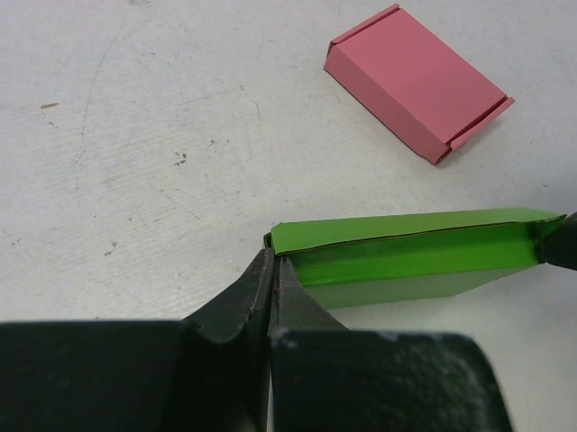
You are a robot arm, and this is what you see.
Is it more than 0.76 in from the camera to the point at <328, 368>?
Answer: yes
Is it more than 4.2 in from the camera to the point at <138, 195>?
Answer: yes
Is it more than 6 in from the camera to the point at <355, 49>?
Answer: yes
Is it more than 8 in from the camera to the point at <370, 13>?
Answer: yes
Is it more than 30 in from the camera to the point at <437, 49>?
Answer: no
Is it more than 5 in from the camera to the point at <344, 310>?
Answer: yes
